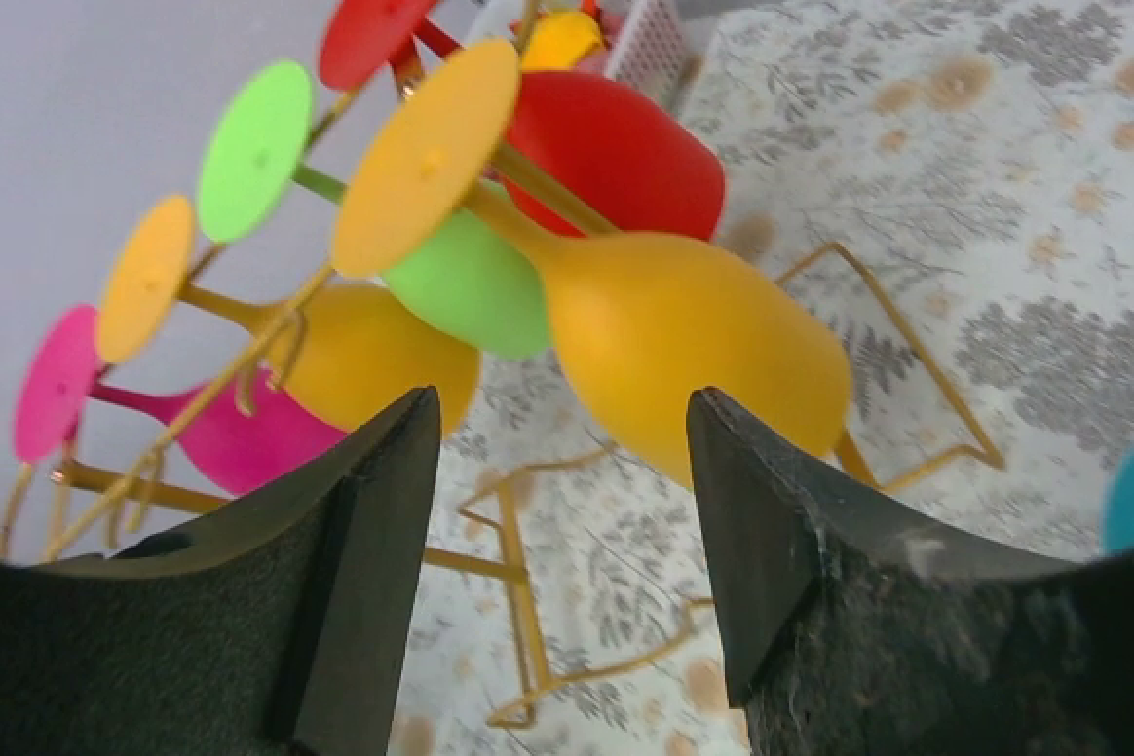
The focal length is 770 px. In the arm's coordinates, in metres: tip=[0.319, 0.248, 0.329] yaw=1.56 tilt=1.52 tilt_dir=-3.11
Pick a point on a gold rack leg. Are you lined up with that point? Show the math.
Gold rack leg: pixel (982, 451)
Where the gripper would land if lowered straight down: (1030, 659)
Gap right in the picture ≈ 0.010 m (measured in the arm's xy plane; from this camera angle, the point appears left of the landing spot)
Gap up in the picture ≈ 0.100 m
Picture right, in the arm's axes = (cos(yaw), sin(yaw)) = (cos(1.56), sin(1.56)) = (0.011, 1.000)
Picture up, in the arm's axes = (-sin(yaw), cos(yaw)) = (-1.000, 0.011)
Move = gap right · picture right + gap up · picture up = 0.010 · (0.011, 1.000) + 0.100 · (-1.000, 0.011) = (-0.100, 0.011) m
New position = tip + move = (0.319, 0.248) + (-0.100, 0.011) = (0.219, 0.259) m
Length of the move = √((-0.100)² + 0.011²) = 0.101 m
Lined up (within 0.02 m)? 0.101 ≥ 0.02, so no
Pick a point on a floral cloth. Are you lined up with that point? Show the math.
Floral cloth: pixel (971, 123)
Where the gripper would land if lowered straight down: (1030, 659)
Gap right in the picture ≈ 0.069 m (measured in the arm's xy plane; from this camera angle, the point appears left of the landing spot)
Gap up in the picture ≈ 0.309 m
Picture right, in the arm's axes = (cos(yaw), sin(yaw)) = (cos(1.56), sin(1.56)) = (0.011, 1.000)
Picture up, in the arm's axes = (-sin(yaw), cos(yaw)) = (-1.000, 0.011)
Move = gap right · picture right + gap up · picture up = 0.069 · (0.011, 1.000) + 0.309 · (-1.000, 0.011) = (-0.308, 0.072) m
New position = tip + move = (0.319, 0.248) + (-0.308, 0.072) = (0.011, 0.320) m
Length of the move = √((-0.308)² + 0.072²) = 0.316 m
Lined up (within 0.02 m)? 0.316 ≥ 0.02, so no
